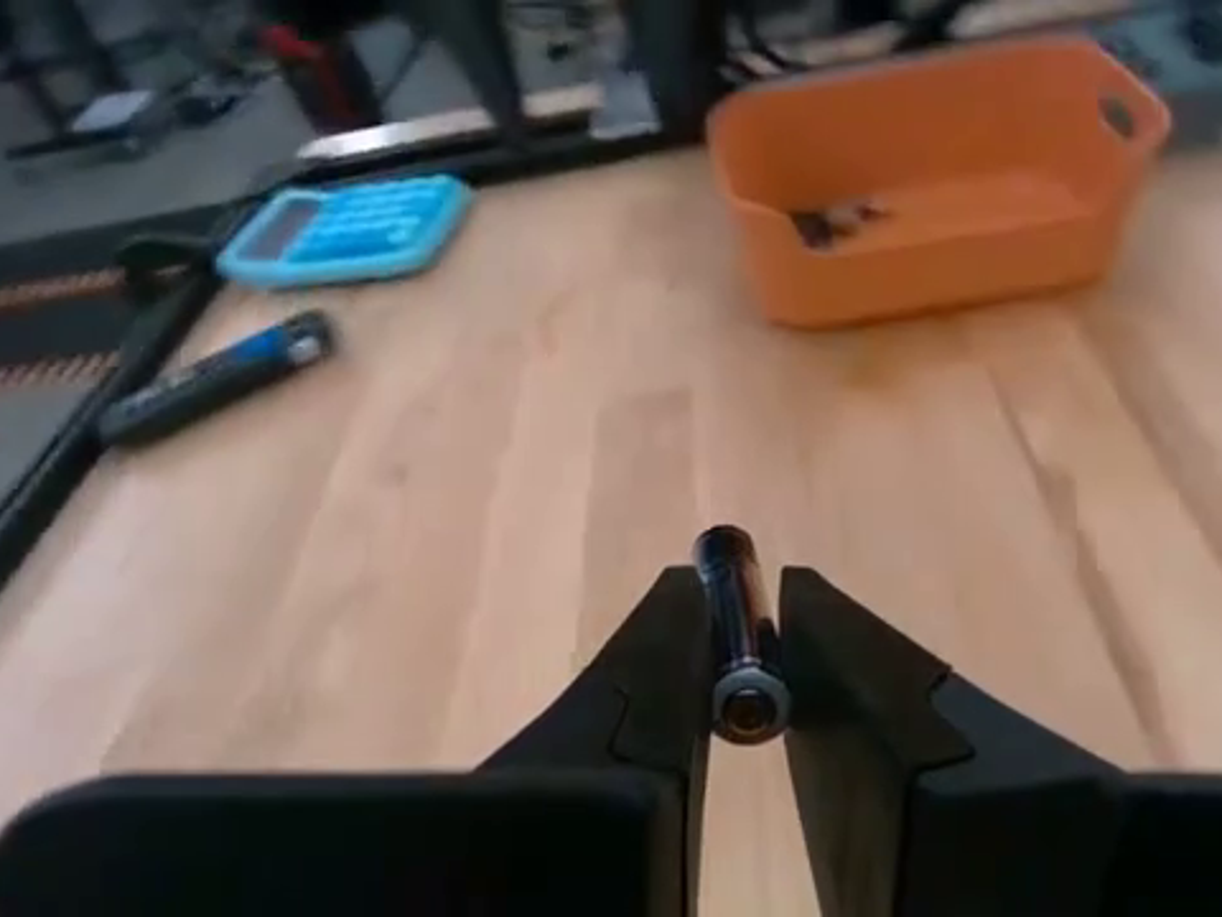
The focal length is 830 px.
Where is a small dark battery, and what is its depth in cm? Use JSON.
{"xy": [202, 385], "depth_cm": 47.5}
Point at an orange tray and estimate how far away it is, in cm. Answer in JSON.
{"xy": [966, 156], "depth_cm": 48.2}
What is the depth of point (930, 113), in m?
0.47
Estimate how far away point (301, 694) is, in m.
0.33
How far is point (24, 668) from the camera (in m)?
0.37
